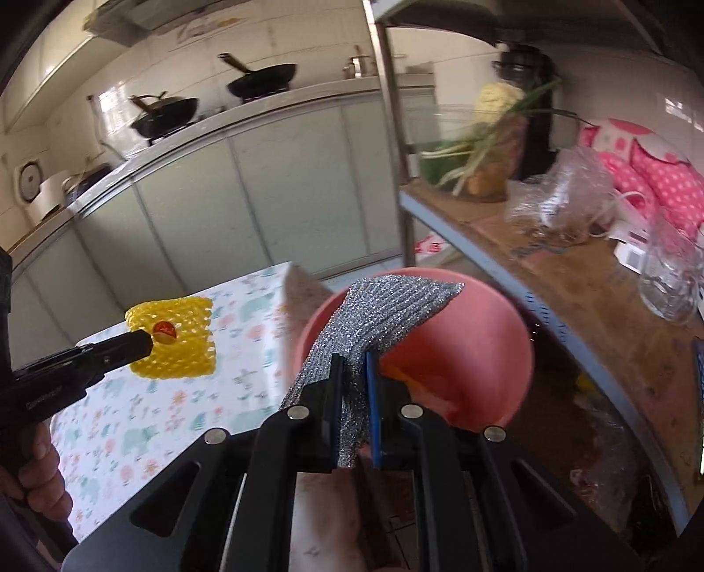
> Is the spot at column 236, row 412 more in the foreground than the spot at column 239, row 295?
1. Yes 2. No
1
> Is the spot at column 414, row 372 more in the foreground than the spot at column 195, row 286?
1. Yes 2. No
1
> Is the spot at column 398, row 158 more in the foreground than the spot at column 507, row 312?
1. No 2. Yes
1
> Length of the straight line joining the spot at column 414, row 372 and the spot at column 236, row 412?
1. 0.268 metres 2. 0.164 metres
1
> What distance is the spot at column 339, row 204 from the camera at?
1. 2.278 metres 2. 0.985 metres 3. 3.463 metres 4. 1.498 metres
2
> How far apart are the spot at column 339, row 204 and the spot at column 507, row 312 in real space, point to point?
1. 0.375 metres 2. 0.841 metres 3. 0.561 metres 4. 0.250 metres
2
